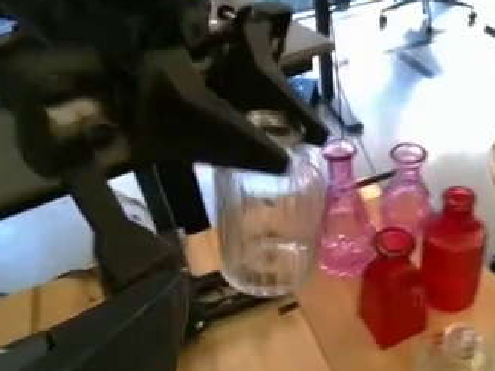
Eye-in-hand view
[request] If the camera panned right, would the red vase near column 391, row 310's distance from the centre of the view grow?
(a) no
(b) yes
[reply] a
[request] Want the pink vase near column 349, row 228 closer to the image centre? Push it from which side, right or left?
(a) left
(b) right
[reply] b
